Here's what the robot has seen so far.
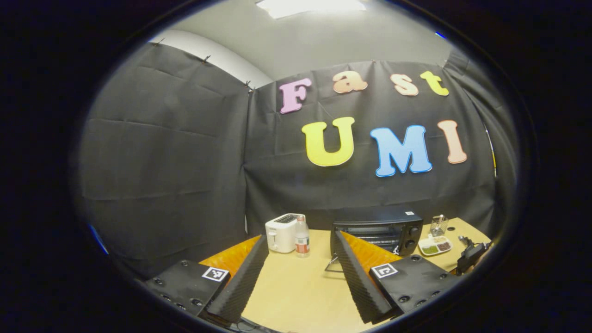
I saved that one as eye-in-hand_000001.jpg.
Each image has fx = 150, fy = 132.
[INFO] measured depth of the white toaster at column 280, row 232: 611 millimetres
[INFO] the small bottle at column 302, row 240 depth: 568 millimetres
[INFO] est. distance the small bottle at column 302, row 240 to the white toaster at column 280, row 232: 106 millimetres
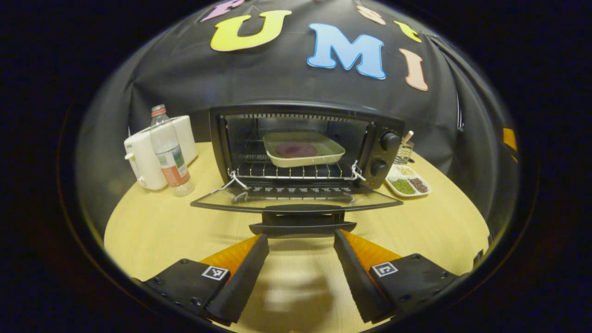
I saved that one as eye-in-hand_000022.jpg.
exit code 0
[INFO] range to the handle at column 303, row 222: 147 millimetres
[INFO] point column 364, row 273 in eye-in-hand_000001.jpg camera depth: 65 millimetres
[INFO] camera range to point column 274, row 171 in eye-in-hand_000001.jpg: 1038 millimetres
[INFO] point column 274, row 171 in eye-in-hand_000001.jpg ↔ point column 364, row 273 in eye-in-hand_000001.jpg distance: 996 millimetres
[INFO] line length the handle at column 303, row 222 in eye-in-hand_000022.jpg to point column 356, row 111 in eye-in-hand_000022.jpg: 209 millimetres
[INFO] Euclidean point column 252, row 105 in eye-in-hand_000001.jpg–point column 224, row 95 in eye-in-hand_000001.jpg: 307 millimetres
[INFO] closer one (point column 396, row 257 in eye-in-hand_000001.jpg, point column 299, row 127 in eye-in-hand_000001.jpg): point column 396, row 257 in eye-in-hand_000001.jpg
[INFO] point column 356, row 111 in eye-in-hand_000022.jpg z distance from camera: 215 millimetres
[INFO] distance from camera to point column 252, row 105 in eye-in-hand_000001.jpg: 1272 millimetres
